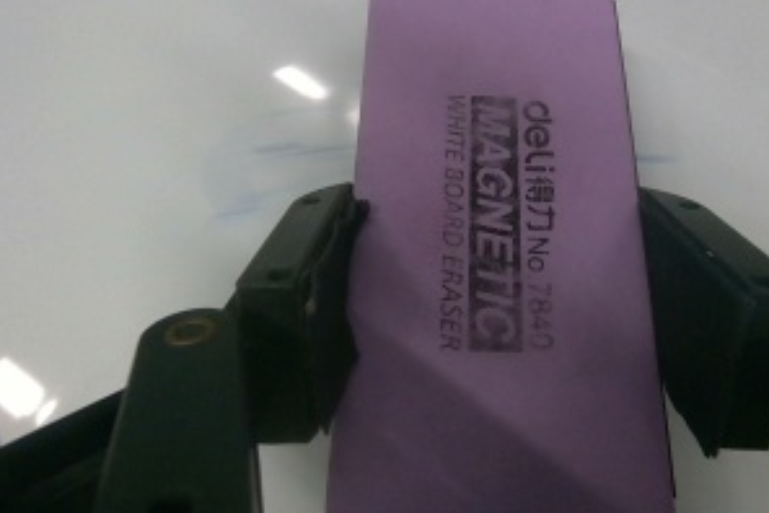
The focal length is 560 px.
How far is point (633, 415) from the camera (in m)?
0.077
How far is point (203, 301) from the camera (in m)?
0.120
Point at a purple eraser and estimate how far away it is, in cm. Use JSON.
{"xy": [501, 415], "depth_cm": 7.8}
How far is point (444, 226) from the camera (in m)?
0.085
